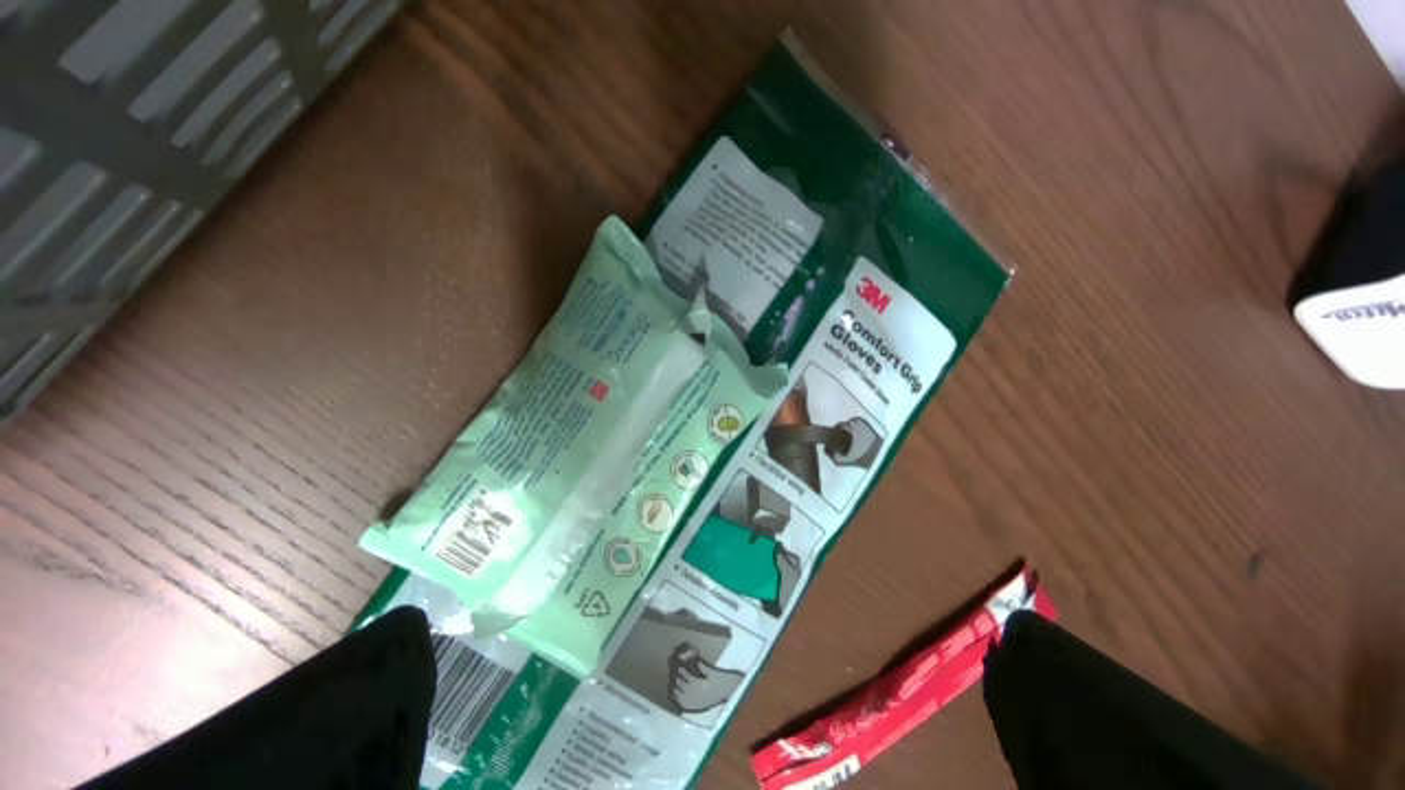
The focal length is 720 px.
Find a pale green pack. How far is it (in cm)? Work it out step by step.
Location: (534, 525)
Edge pixels: (459, 626), (705, 308)
Size in the image = √((705 − 459)² + (626 − 308)²) = 402 px
Physical size ≈ 13.1 cm
Depth = focal length × physical size ÷ size in the image = 720 × 13.1 ÷ 402 = 23.5 cm
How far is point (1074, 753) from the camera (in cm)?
7.6
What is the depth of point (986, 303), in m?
0.30
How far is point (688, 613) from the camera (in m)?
0.25
